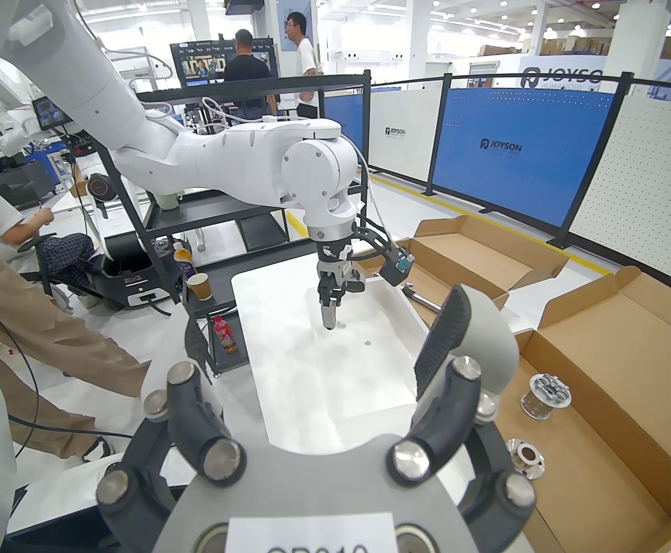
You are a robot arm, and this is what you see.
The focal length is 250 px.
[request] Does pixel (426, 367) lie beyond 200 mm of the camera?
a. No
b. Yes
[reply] a
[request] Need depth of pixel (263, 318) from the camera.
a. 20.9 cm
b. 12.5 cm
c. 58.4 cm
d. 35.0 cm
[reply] c
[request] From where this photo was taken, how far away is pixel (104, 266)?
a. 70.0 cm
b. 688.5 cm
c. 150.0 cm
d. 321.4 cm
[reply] c
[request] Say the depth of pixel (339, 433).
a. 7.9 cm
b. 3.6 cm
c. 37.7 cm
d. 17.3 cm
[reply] c
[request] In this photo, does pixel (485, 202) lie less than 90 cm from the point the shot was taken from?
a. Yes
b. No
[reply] b
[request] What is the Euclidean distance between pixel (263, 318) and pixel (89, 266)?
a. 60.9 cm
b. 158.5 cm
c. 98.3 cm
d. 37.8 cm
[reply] b
